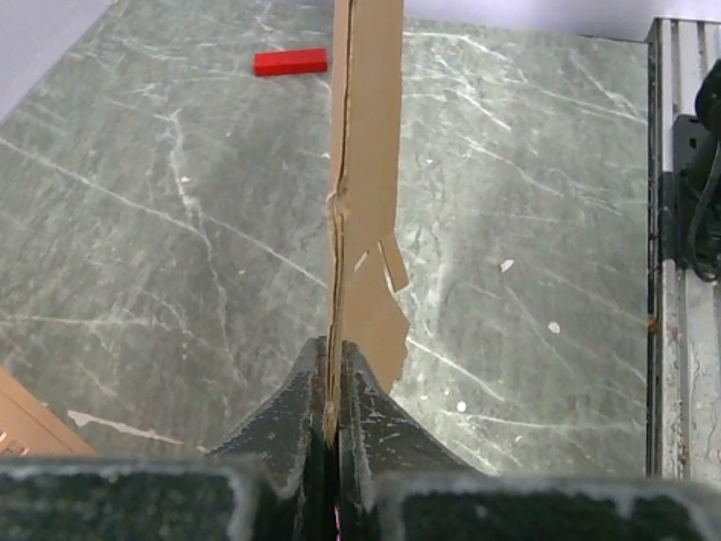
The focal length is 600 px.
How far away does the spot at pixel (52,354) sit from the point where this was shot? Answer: Estimated at 49.1 cm.
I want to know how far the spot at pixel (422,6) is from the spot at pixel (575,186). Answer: I get 37.4 cm.
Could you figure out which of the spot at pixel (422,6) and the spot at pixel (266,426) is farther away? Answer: The more distant is the spot at pixel (422,6).
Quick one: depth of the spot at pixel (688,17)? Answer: It's about 73.9 cm away.
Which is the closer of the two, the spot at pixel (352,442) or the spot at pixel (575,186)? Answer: Should be the spot at pixel (352,442).
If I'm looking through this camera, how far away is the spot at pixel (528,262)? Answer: About 53.3 cm from the camera.
